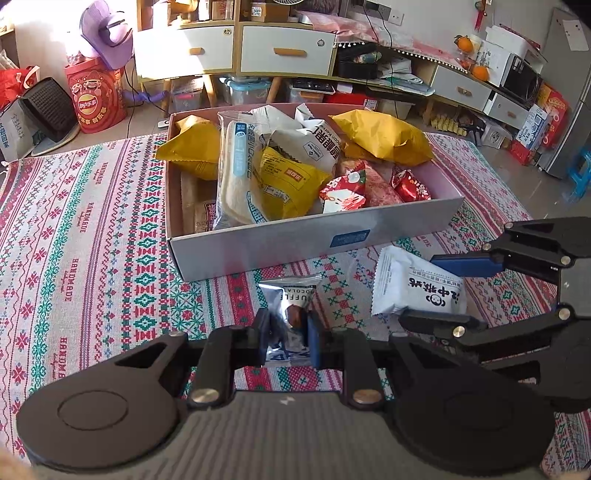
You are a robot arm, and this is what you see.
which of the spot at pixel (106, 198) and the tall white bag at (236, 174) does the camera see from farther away The spot at pixel (106, 198) is farther.
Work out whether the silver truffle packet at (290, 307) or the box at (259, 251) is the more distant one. The box is the farther one.
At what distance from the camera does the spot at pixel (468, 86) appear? Close to 103.5 cm.
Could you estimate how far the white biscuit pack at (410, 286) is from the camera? Depth: 16.7 cm.
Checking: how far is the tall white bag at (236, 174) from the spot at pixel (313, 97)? My estimate is 110.0 cm.
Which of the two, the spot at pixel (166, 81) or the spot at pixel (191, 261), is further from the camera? The spot at pixel (166, 81) is more distant.
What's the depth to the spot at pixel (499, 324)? Maybe 18.5 cm.
